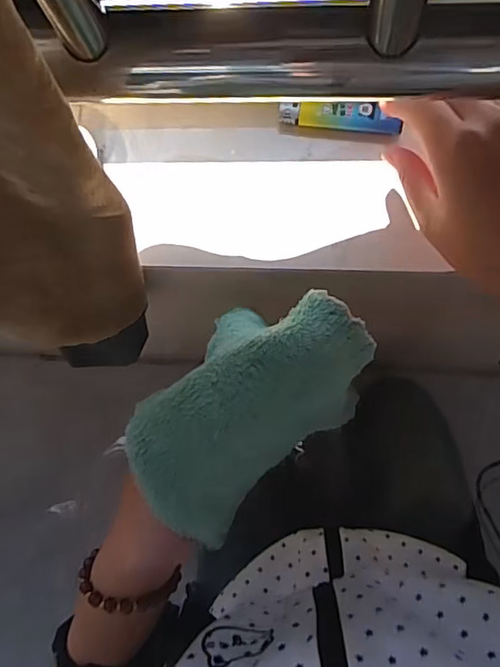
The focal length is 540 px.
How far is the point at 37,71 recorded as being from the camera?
17.8cm

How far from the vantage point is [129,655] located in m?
0.35

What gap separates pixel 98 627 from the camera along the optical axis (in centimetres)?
34.6

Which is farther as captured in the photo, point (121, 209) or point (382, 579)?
point (382, 579)

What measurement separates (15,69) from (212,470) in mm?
196

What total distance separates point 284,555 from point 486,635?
0.27m

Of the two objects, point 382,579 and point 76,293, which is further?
point 382,579

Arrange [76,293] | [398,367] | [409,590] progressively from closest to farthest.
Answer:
[76,293] < [409,590] < [398,367]

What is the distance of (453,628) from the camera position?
316mm

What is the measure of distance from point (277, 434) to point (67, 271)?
0.15 metres

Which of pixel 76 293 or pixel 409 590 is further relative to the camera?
pixel 409 590

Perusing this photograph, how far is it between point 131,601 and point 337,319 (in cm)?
20.1

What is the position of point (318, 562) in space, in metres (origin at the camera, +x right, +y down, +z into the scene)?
(0.065, 0.216, 0.504)

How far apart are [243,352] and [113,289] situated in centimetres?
10.0

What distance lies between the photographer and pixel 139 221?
36.5cm

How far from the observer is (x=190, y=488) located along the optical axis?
0.27m

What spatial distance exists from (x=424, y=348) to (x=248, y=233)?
0.58 metres

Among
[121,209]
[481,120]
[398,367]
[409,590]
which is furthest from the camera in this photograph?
[398,367]

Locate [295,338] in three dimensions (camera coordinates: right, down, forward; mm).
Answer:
(24, 3, 280)

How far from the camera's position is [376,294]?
2.855ft

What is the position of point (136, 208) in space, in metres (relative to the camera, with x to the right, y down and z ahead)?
(-0.078, -0.086, 0.369)

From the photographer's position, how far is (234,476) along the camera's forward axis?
11.38 inches

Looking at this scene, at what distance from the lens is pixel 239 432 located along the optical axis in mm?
281
